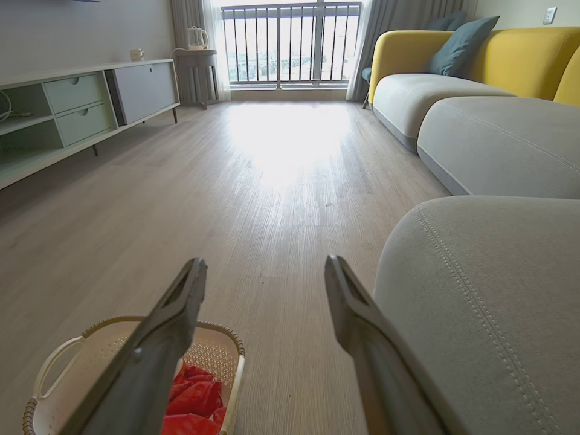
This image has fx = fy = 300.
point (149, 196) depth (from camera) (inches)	52
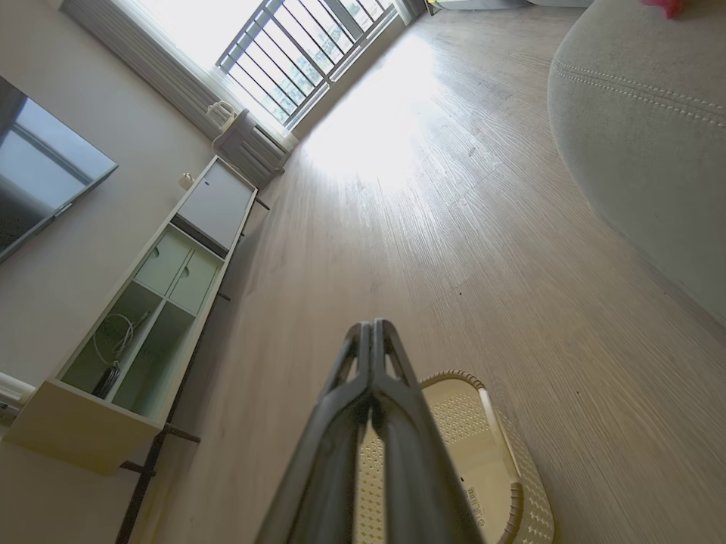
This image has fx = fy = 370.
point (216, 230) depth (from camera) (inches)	82
